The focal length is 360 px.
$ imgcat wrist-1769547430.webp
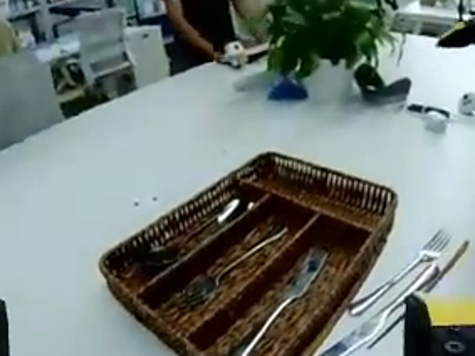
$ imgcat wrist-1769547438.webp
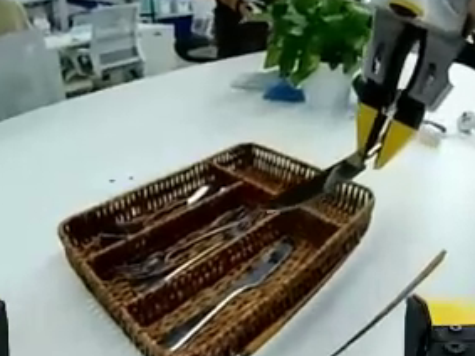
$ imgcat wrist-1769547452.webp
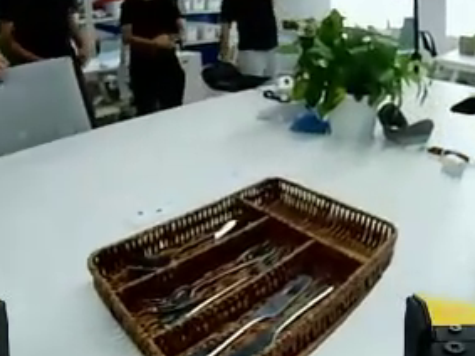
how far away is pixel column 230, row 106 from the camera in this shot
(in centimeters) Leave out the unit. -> 129.0
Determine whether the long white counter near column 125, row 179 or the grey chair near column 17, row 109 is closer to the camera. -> long white counter
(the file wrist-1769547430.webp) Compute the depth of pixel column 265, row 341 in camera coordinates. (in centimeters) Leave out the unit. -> 35.2
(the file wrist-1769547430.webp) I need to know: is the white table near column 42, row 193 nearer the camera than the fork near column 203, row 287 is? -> No.
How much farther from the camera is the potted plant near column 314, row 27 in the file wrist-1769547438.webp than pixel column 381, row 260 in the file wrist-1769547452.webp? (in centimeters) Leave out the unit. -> 32.8
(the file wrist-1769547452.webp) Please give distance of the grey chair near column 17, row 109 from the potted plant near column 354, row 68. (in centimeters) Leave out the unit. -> 99.4
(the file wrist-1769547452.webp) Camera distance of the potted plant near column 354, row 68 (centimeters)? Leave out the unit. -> 76.6
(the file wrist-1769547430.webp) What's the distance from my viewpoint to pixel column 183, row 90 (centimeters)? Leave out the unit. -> 114.1
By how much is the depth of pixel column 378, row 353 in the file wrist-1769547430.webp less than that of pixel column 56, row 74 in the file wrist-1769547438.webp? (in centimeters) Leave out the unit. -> 71.6
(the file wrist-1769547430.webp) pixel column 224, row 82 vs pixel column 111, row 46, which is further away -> pixel column 111, row 46
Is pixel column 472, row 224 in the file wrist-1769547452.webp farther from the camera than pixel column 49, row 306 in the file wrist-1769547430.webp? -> Yes.
